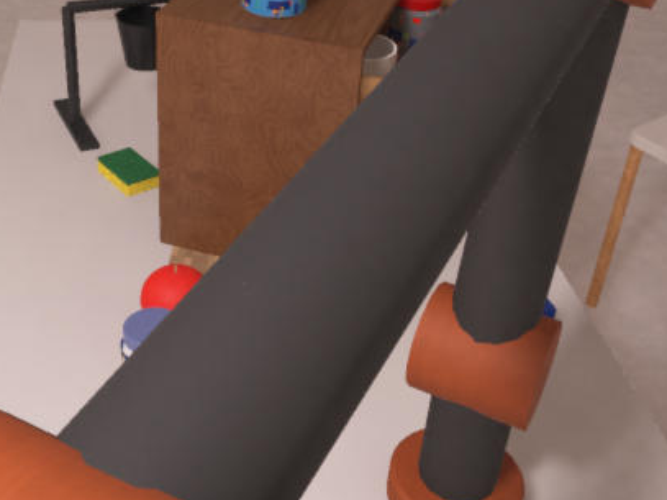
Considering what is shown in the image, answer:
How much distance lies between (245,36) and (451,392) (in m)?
0.461

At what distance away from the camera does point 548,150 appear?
0.696 metres

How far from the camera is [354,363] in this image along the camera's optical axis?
12.67 inches

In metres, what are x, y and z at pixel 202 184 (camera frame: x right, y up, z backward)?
(-0.160, 0.080, -1.147)

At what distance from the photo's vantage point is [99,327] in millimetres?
1075

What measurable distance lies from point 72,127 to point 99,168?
0.128 metres

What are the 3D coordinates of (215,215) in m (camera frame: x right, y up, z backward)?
(-0.146, 0.043, -1.168)

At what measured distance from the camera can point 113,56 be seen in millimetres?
1673

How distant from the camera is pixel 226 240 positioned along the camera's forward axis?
1.184 m

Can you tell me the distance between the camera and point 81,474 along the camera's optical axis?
0.833 ft

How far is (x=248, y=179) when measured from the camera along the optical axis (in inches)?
44.30

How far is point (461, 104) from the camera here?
0.415 m

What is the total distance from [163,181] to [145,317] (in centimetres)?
28.2
